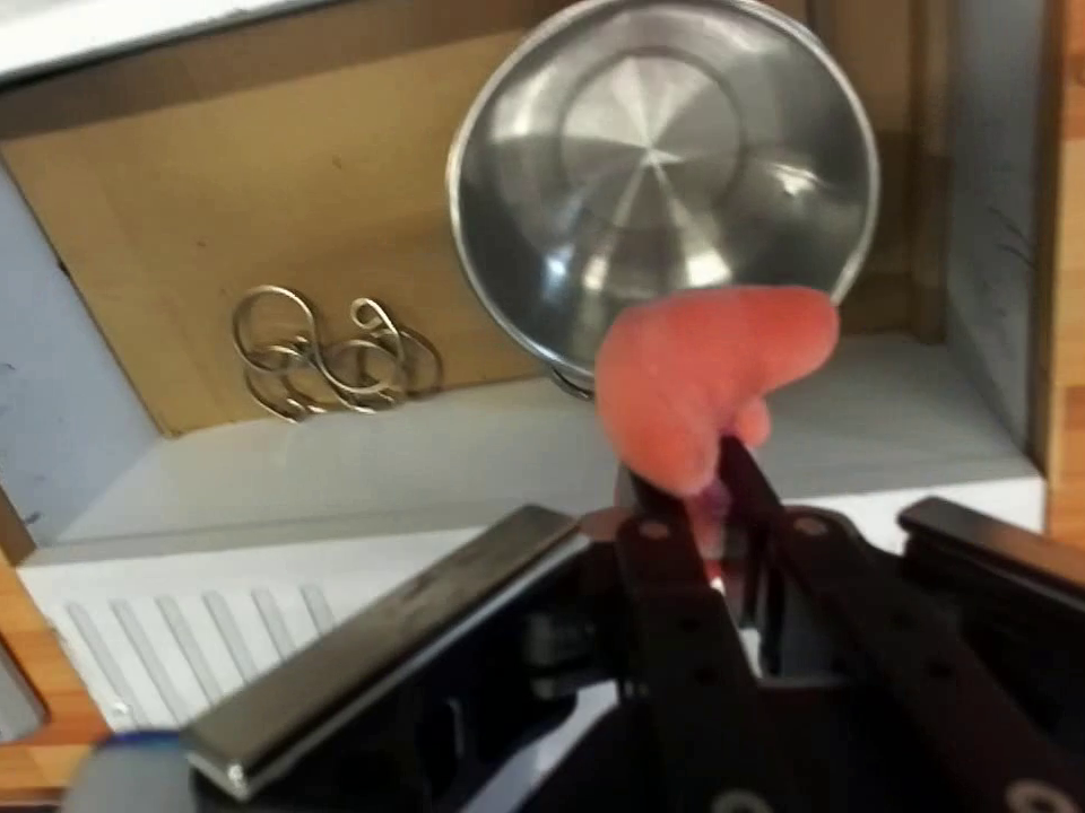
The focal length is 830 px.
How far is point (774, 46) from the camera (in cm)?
21.6
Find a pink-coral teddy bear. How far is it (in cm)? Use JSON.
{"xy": [704, 361], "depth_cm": 15.1}
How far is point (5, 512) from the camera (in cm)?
28.6
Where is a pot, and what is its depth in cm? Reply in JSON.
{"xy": [644, 159], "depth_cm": 25.8}
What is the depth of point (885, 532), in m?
0.230
